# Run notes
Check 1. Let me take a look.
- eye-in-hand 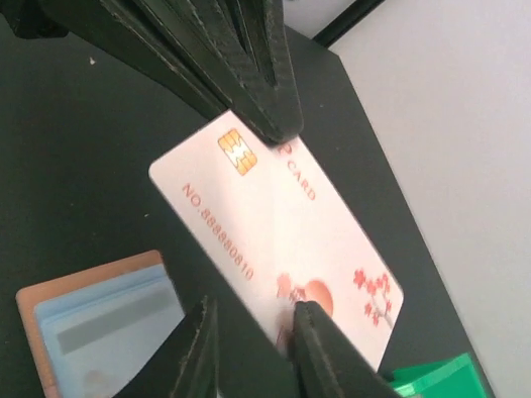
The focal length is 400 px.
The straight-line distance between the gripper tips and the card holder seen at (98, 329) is nineteen centimetres.
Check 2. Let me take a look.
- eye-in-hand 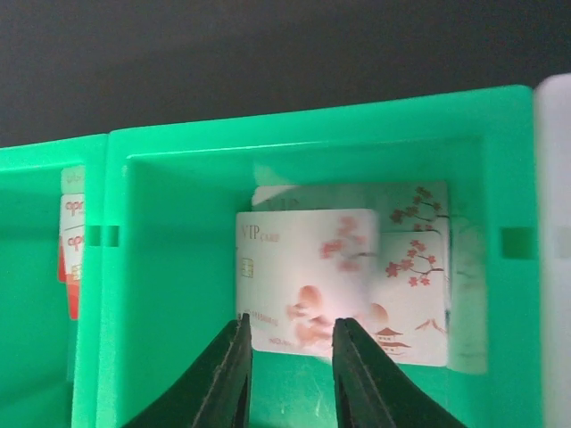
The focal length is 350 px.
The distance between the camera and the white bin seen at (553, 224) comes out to seven centimetres.
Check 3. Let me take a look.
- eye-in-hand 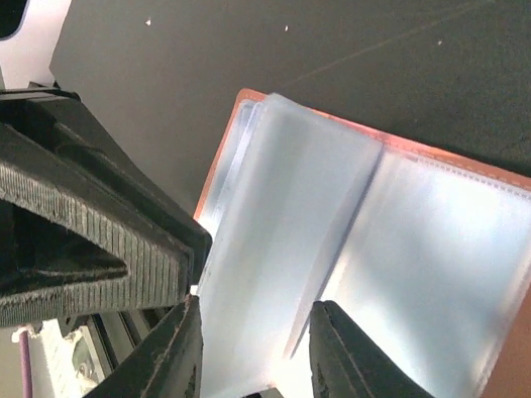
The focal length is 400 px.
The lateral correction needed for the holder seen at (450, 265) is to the right.
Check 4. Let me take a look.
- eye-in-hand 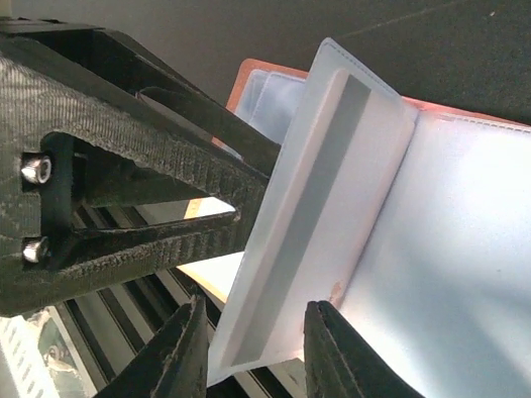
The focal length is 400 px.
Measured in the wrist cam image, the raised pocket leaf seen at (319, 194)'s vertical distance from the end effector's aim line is two centimetres up.
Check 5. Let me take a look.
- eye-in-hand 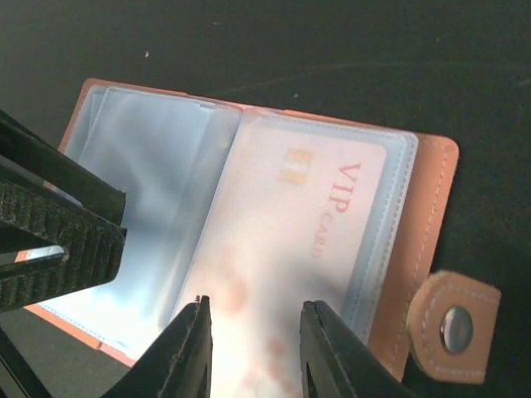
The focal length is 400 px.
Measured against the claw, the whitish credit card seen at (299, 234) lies right.
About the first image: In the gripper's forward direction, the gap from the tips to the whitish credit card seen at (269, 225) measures two centimetres.
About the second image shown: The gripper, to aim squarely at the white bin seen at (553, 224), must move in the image up.
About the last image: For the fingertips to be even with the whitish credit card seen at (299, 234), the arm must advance three centimetres.
